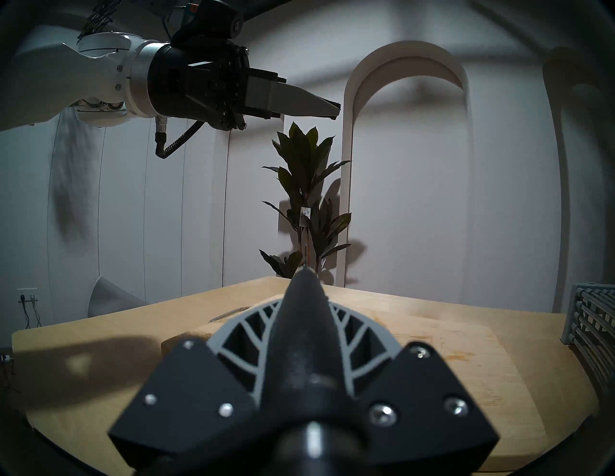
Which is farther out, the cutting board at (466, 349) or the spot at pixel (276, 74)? cutting board at (466, 349)
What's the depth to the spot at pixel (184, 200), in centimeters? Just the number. 236.3
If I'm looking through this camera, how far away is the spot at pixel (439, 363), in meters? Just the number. 0.061
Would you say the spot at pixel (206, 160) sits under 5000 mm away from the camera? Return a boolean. True
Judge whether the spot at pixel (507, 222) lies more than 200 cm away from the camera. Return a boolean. False
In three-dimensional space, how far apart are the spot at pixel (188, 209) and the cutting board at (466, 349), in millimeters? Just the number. 2534
